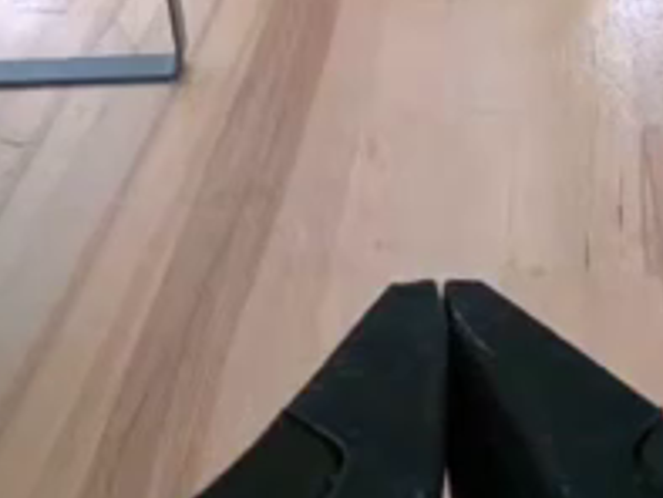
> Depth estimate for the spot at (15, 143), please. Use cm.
37 cm from the camera.
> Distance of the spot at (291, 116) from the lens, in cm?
About 38 cm.
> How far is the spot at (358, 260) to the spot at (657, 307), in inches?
Around 3 in.
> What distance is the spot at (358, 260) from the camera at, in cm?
The depth is 32 cm.
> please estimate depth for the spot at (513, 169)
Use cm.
It's about 35 cm away.
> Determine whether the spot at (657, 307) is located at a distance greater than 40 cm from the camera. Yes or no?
no
